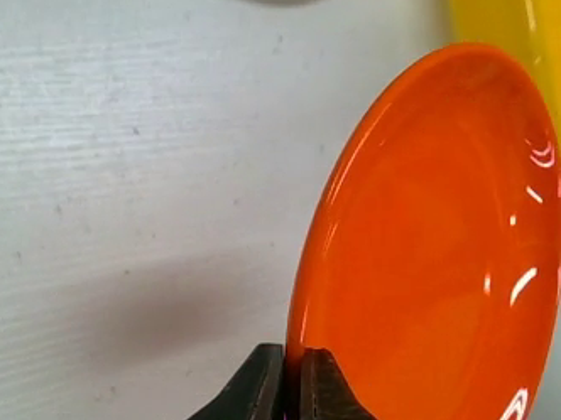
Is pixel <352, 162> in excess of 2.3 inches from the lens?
Yep
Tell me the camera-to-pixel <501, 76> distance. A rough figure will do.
7 inches
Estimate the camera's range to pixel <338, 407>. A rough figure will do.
4 inches
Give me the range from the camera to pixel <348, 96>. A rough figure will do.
14 inches
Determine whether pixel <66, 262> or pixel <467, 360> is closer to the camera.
Pixel <467, 360>
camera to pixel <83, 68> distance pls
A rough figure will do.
11 inches
